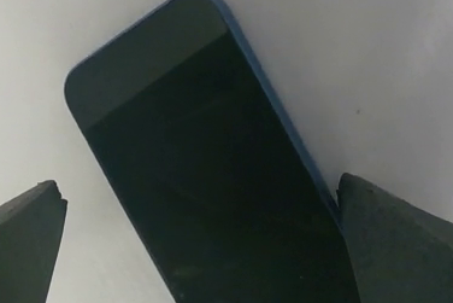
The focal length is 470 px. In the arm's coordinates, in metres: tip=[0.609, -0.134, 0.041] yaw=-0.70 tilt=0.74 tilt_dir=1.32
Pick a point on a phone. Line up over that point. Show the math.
Phone: pixel (198, 187)
Where the gripper would land: (214, 174)
Gap right in the image ≈ -0.006 m
Gap up in the image ≈ -0.005 m
Image right, in the arm's axes = (cos(yaw), sin(yaw)) = (cos(-0.70), sin(-0.70)) = (0.765, -0.644)
Image up, in the arm's axes = (-sin(yaw), cos(yaw)) = (0.644, 0.765)
Move = gap right * image right + gap up * image up = -0.006 * (0.765, -0.644) + (-0.005) * (0.644, 0.765) = (-0.008, 0.000) m
Goal = tip + move = (0.609, -0.134) + (-0.008, 0.000) = (0.601, -0.134) m
Length of the move = sqrt((-0.008)^2 + 0.000^2) = 0.008 m
Lined up before moving (within 0.02 m)? 0.008 < 0.02, so yes
